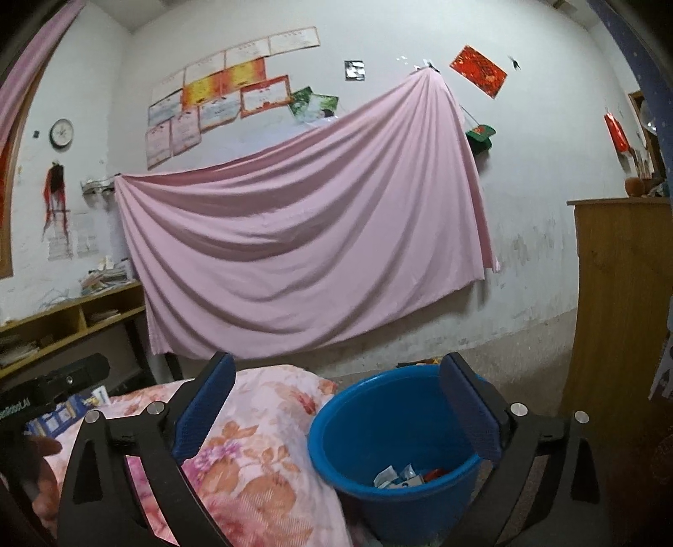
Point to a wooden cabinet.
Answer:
[623,295]

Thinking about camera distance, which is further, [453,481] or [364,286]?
[364,286]

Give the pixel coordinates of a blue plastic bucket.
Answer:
(379, 425)

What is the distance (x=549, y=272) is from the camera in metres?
1.118

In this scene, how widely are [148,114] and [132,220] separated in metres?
0.720

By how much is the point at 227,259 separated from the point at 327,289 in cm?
48.2

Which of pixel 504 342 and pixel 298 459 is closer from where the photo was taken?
pixel 298 459

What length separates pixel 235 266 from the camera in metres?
1.130

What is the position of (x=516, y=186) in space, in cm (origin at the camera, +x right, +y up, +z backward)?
(97.6, 50.2, -105.9)

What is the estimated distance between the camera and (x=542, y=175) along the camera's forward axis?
103.4 cm

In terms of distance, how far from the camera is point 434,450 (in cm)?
39.7

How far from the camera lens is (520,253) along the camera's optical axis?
1115mm

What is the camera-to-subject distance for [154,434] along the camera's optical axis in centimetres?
5.1

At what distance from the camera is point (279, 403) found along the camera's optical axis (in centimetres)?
32.5

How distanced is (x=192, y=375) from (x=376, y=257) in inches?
48.07

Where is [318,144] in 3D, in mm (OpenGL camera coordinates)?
(-67, 602, -1036)

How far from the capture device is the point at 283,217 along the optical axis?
1.092 m

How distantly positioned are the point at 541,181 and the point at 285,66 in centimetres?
155.0

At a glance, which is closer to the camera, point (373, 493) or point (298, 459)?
point (373, 493)
